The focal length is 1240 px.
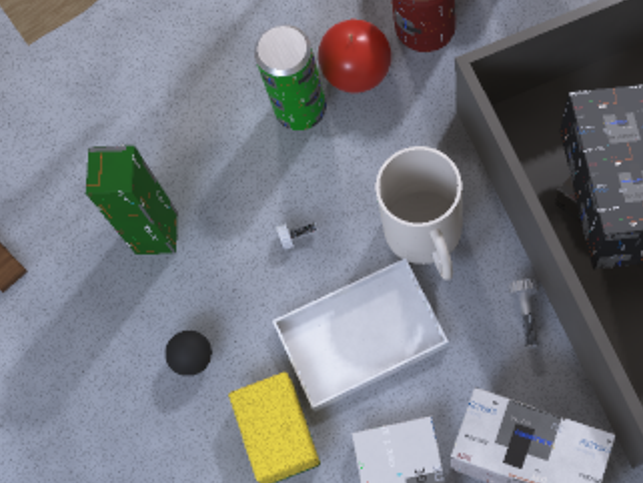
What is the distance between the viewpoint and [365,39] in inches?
48.39

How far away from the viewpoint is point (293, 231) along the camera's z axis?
4.034 feet

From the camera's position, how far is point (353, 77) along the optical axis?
123.3cm

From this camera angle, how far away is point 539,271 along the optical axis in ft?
3.87

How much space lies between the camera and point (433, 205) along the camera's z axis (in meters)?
1.23
